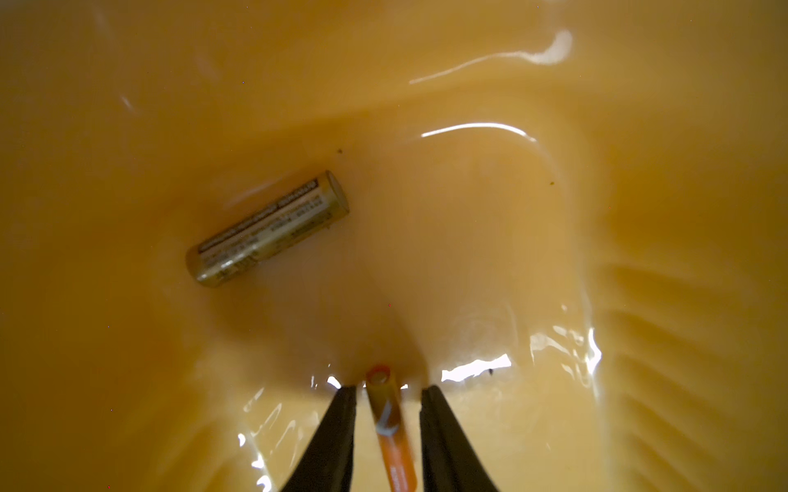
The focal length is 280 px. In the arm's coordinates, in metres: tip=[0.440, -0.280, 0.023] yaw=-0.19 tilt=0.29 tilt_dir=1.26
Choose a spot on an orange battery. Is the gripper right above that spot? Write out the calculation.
Orange battery: at (381, 383)
Spot straight below the gripper: (390, 397)
Offset right in the image ≈ -0.003 m
Offset up in the image ≈ 0.006 m
Image right, in the arm's axes = (cos(yaw), sin(yaw)) = (cos(-0.19), sin(-0.19)) = (0.982, -0.189)
Image up, in the arm's axes = (-sin(yaw), cos(yaw)) = (0.189, 0.982)
Move = offset right × image right + offset up × image up = -0.003 × (0.982, -0.189) + 0.006 × (0.189, 0.982) = (-0.002, 0.006) m
Goal = tip + move = (0.440, -0.280) + (-0.002, 0.006) = (0.438, -0.274) m
Distance to move = √((-0.002)² + 0.006²) = 0.006 m
Lined up (within 0.02 m)? 0.006 < 0.02, so yes
